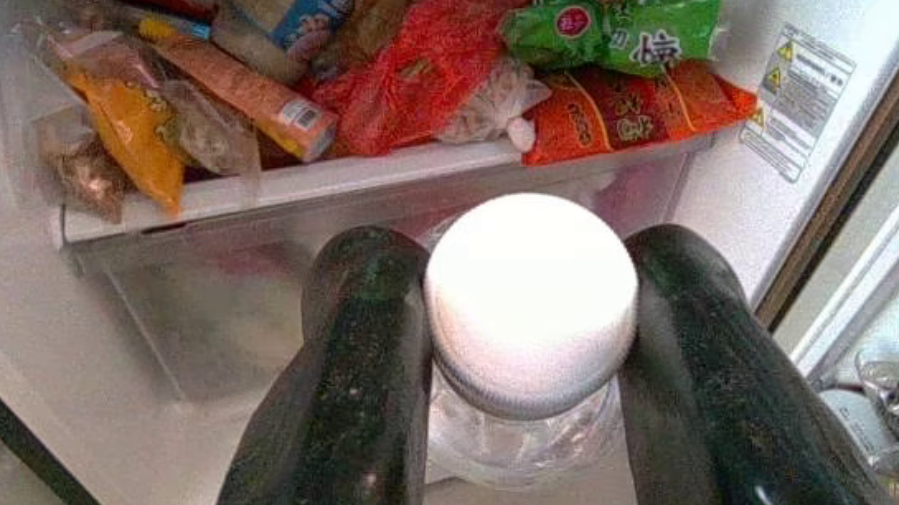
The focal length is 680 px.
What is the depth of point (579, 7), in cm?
50.9
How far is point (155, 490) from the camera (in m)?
0.628
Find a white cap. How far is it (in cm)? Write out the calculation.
Pixel: (528, 278)
Opposite edges: (530, 193), (530, 418)
Span in the image = 418 - 193 = 225 px
True span ≈ 2.9 cm
Depth = focal length · true span / span in the image = 680 · 2.9 / 225 = 8.8 cm
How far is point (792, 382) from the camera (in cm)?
6.7
